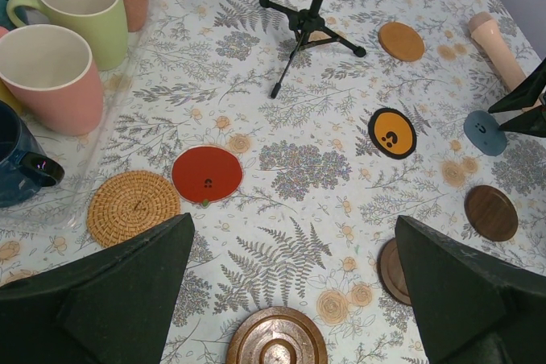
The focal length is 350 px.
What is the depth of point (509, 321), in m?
0.070
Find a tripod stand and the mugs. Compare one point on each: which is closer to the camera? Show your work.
Tripod stand: pixel (307, 22), depth ≈ 49.7 cm
Mugs: pixel (51, 71), depth ≈ 38.3 cm
Comparison: 38.3 < 49.7
Closer: mugs
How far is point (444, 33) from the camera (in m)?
0.682
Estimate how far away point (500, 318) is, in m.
0.073
